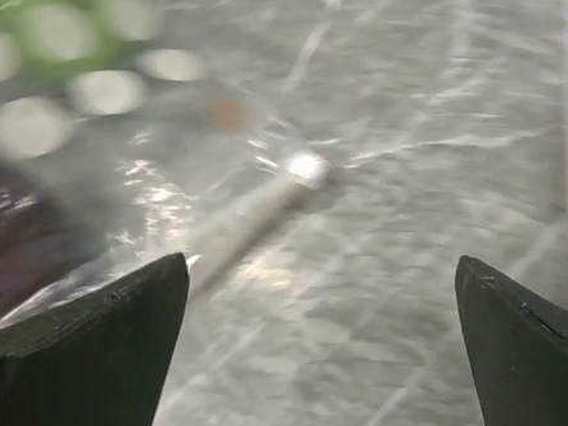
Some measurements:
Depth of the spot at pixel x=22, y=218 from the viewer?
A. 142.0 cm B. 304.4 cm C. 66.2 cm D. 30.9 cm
D.
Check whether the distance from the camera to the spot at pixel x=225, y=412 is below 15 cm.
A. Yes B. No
B.
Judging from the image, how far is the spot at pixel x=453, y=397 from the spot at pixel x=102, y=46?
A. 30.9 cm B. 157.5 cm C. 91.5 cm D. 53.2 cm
A.
